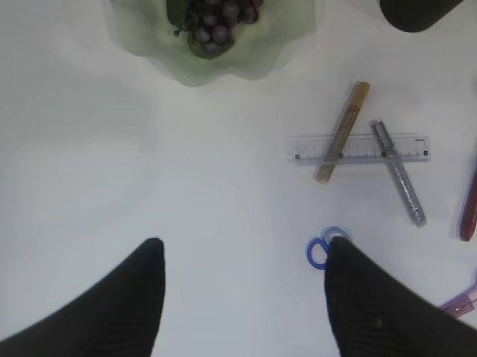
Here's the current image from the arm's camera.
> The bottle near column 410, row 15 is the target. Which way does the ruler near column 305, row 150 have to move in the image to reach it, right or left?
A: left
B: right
B: right
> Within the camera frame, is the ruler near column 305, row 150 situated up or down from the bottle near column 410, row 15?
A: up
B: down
B: down
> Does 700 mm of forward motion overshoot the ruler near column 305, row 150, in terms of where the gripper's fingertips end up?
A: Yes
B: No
A: Yes
